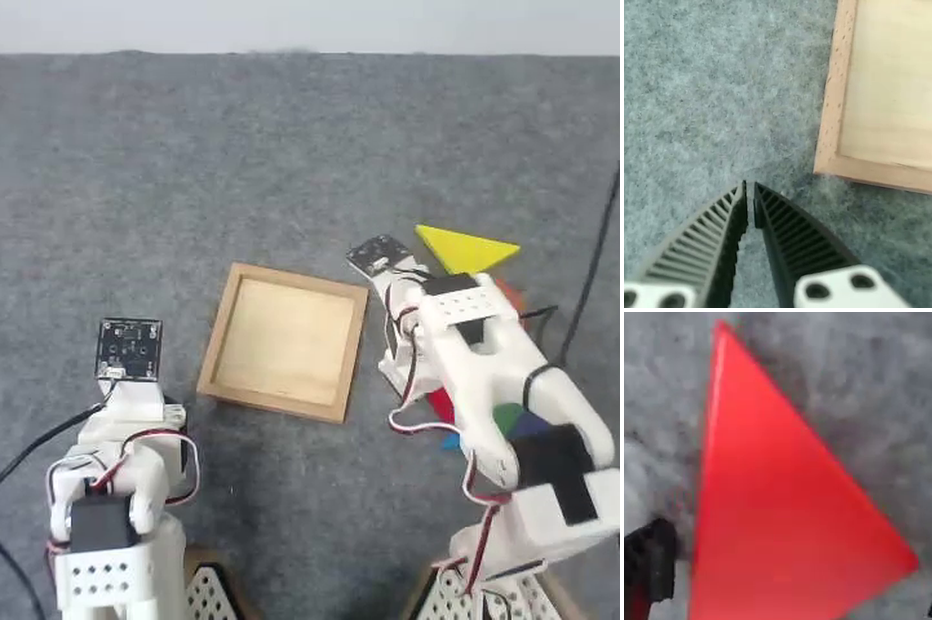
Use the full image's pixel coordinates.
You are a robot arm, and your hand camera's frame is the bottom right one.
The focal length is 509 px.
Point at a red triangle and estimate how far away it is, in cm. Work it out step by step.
Position in the image: (783, 524)
Endpoints: (697, 514), (896, 532)
Span in pixels = sqrt((896 - 697)^2 + (532 - 514)^2) = 200 px
Real span: about 4.2 cm
Depth = focal length * real span / span in pixels = 509 * 4.2 / 200 = 10.7 cm
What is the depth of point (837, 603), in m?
0.12
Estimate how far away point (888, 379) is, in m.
0.10
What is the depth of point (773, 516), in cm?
10.6
